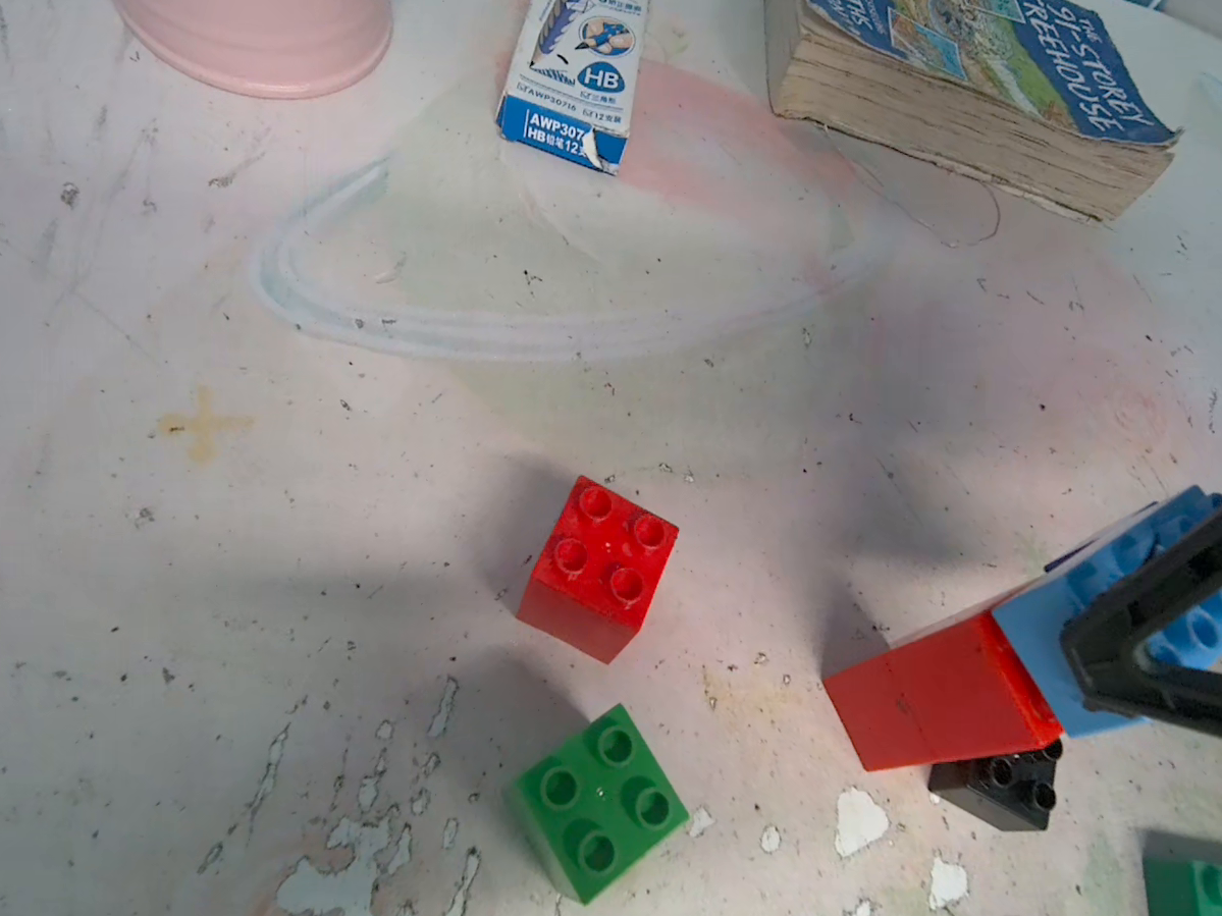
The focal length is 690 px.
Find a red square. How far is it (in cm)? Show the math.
Location: (600, 564)
Edges: (545, 545), (651, 597)
Size in the image = sqrt((651 - 545)^2 + (597 - 545)^2) = 118 px
Real size ≈ 3.0 cm
Depth = focal length * real size / size in the image = 690 * 3.0 / 118 = 17.5 cm
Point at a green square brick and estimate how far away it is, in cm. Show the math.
Location: (594, 798)
Edges: (557, 751), (637, 859)
Size in the image = sqrt((637 - 557)^2 + (859 - 751)^2) = 134 px
Real size ≈ 3.0 cm
Depth = focal length * real size / size in the image = 690 * 3.0 / 134 = 15.4 cm
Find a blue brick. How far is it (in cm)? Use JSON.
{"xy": [1056, 598], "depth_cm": 14.6}
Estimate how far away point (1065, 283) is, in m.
0.342
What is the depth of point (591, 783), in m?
0.164
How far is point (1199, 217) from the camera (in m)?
0.400
